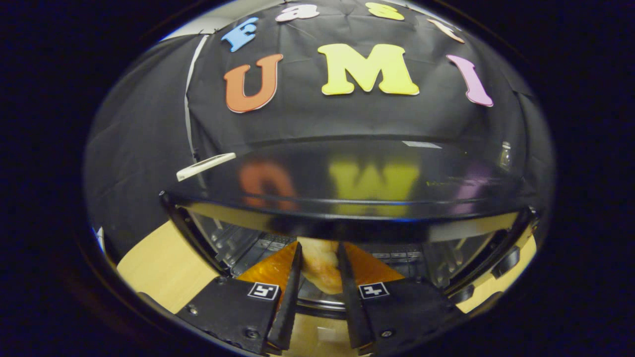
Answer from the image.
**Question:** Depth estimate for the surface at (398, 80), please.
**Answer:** Approximately 419 millimetres.

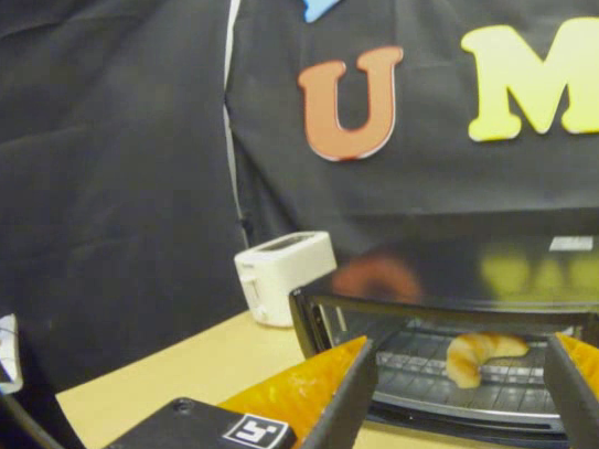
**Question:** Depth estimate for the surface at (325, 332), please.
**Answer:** Approximately 367 millimetres.

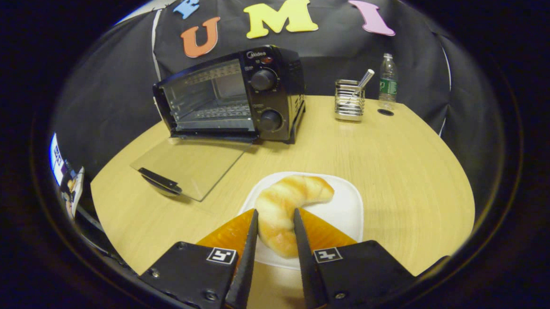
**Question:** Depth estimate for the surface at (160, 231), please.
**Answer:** Approximately 146 millimetres.

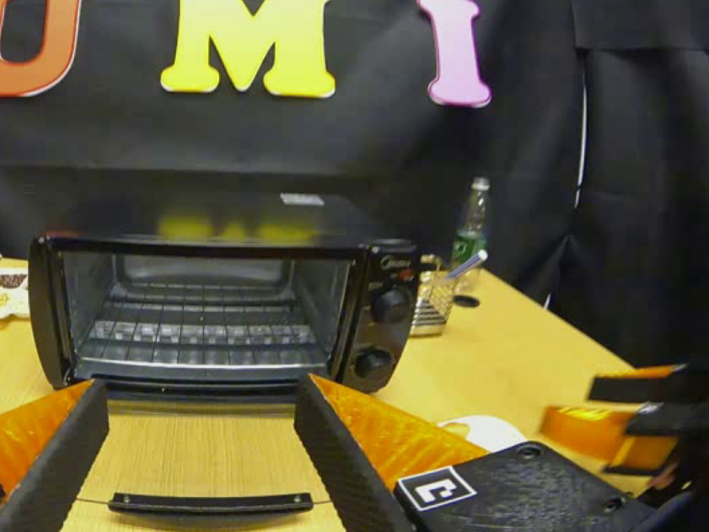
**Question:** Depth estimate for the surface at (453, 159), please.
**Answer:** Approximately 861 millimetres.

